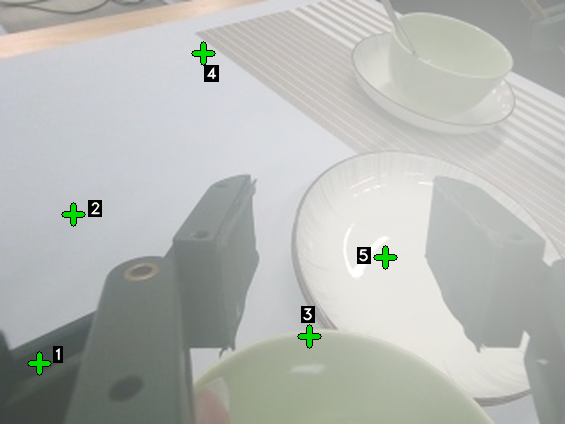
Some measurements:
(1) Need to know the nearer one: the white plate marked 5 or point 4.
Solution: the white plate marked 5
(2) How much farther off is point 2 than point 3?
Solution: about 5.2in
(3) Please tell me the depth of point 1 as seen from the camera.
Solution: about 2.8in
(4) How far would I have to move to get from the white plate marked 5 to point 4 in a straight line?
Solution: about 12.1in
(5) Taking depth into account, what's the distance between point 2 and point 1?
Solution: about 8.9in
